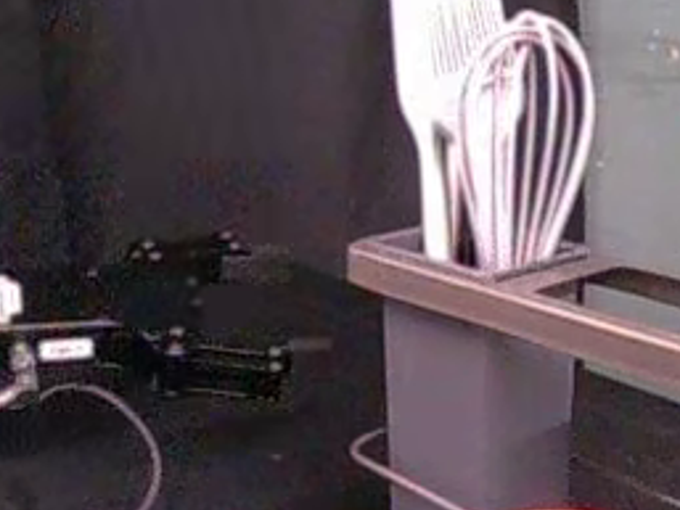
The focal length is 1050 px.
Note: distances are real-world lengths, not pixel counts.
<question>Give me the direct distance from the spot at (x=422, y=342) to the spot at (x=220, y=199). Roughly is fine.</question>
<answer>0.62 m</answer>
<question>Give me the direct distance from the spot at (x=551, y=447) to the spot at (x=136, y=400). Roughly is fine.</question>
<answer>0.36 m</answer>
<question>Give me the direct distance from the spot at (x=14, y=294) to the spot at (x=41, y=196). Roughly is fine.</question>
<answer>0.44 m</answer>
